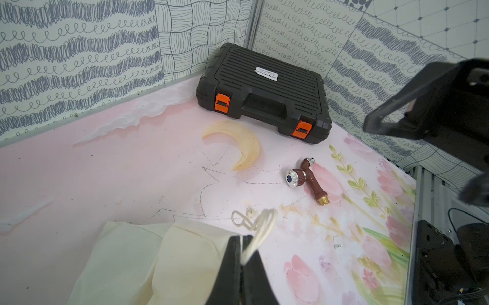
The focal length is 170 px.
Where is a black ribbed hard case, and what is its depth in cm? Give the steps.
Location: (264, 90)
Edges: (205, 71), (328, 112)
Size in the image = sqrt((328 - 205)^2 + (112 - 71)^2) = 130 px
True size: about 35.4 cm
Distance from the camera = focal length * true size / size in the image = 170 * 35.4 / 130 = 46.3 cm
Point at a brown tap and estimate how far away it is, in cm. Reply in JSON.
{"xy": [309, 180], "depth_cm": 40.4}
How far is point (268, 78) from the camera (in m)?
0.51
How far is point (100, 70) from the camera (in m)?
0.39
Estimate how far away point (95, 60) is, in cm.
37.4
